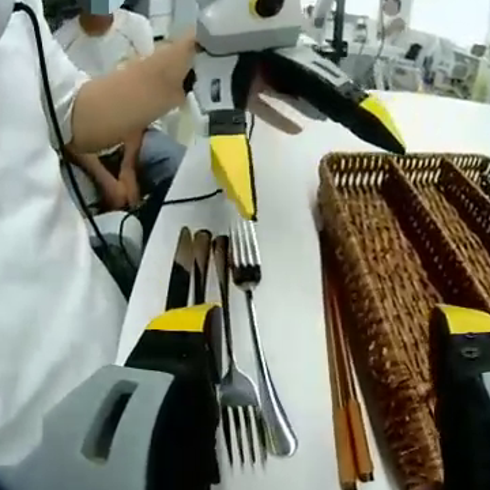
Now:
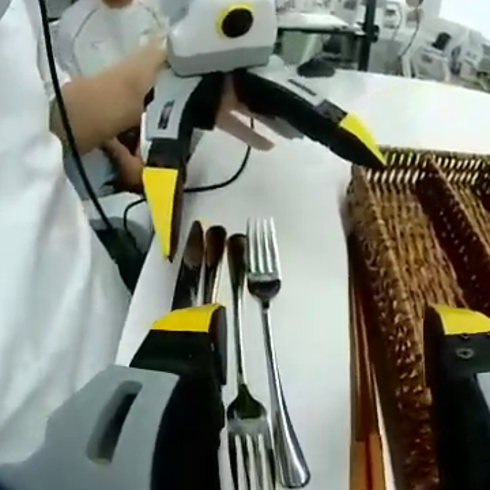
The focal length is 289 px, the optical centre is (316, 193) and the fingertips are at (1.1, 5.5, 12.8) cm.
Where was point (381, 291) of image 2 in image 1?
[348, 275]
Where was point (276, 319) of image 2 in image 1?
[259, 305]
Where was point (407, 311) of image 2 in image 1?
[370, 285]
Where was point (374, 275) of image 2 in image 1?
[342, 262]
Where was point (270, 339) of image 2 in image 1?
[254, 322]
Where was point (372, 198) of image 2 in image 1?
[337, 195]
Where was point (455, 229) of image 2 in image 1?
[416, 220]
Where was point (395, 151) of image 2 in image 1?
[358, 156]
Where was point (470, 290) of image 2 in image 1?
[433, 272]
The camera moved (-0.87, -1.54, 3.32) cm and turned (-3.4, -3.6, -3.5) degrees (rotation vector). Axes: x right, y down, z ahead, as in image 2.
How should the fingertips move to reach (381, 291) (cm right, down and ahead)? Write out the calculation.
Same point in image 1: (348, 275)
Lens distortion: too large to triangulate
Depth by eye ≈ 18.3 cm
Right of the camera ≈ 4.4 cm
Down from the camera ≈ 6.6 cm
From the fingertips = (right, down, depth) - fingertips = (4.4, 6.6, 18.3) - (1.1, 5.5, 12.8) = (3.3, 1.1, 5.5) cm
Is that point where the fingertips would close? no
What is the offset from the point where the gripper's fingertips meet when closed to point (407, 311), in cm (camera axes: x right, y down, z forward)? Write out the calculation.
Same point in image 1: (370, 285)
Lens distortion: too large to triangulate
Depth by eye ≈ 14.7 cm
Right of the camera ≈ 5.1 cm
Down from the camera ≈ 6.6 cm
From the fingertips = (right, down, depth) - fingertips = (5.1, 6.6, 14.7) - (1.1, 5.5, 12.8) = (4.0, 1.1, 1.9) cm
Is that point where the fingertips would close? no
